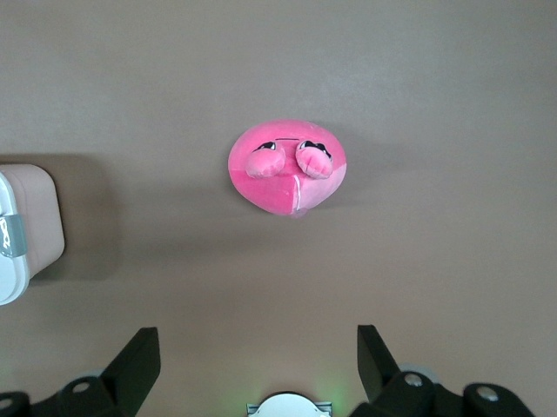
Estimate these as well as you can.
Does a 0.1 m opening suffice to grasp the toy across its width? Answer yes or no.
No.

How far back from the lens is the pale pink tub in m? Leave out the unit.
0.556

